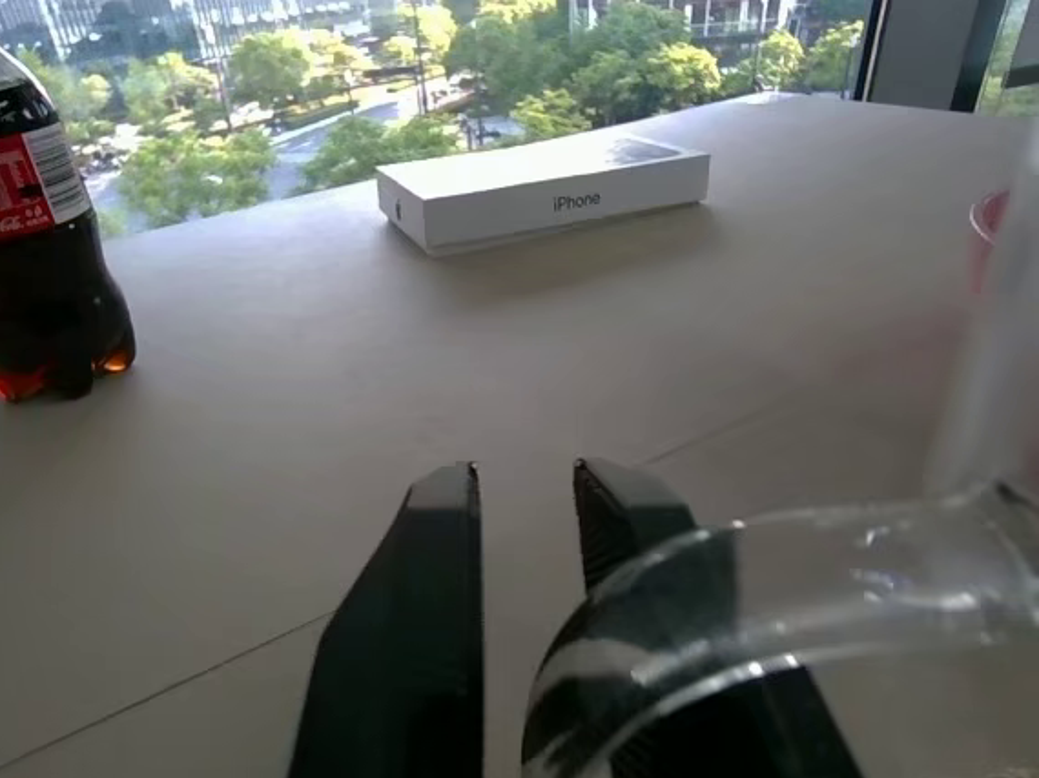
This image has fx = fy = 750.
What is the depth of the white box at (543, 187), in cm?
43.2
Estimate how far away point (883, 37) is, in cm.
118.0
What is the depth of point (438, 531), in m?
0.076
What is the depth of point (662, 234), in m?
0.395
